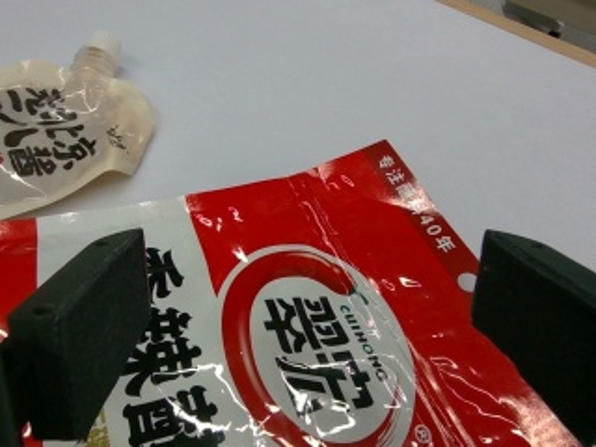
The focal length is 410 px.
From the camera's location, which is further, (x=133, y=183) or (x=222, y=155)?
(x=222, y=155)

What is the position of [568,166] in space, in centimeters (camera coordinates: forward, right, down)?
(24.4, 15.8, -3.3)

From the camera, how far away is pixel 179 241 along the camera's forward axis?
15.8 centimetres

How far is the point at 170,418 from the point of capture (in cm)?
11.8

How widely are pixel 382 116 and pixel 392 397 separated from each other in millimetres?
161

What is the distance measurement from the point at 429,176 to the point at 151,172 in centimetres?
13.9

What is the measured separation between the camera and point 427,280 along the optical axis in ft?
0.529

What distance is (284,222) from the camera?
0.175 meters

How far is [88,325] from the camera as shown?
0.221 feet

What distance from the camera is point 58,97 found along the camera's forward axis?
0.621ft

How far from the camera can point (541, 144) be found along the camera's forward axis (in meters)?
0.253

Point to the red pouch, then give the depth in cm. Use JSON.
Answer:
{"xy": [328, 315], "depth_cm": 15.0}

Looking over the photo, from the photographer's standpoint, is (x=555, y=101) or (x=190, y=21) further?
(x=555, y=101)

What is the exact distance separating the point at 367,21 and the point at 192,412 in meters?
0.300

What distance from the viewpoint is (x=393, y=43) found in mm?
298

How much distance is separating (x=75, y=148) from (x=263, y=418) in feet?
0.457

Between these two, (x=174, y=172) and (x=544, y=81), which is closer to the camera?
(x=174, y=172)

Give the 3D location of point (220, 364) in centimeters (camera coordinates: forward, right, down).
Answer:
(13.1, -2.5, 4.6)
